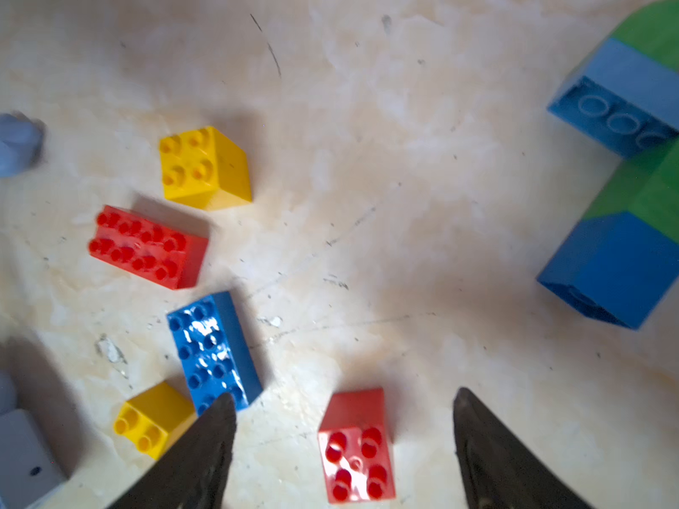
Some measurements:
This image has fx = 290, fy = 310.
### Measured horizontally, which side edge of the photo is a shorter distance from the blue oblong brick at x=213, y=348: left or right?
left

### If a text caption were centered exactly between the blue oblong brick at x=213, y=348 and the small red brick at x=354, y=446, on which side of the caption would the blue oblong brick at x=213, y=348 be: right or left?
left

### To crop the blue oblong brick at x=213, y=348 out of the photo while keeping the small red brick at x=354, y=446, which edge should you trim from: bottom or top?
top

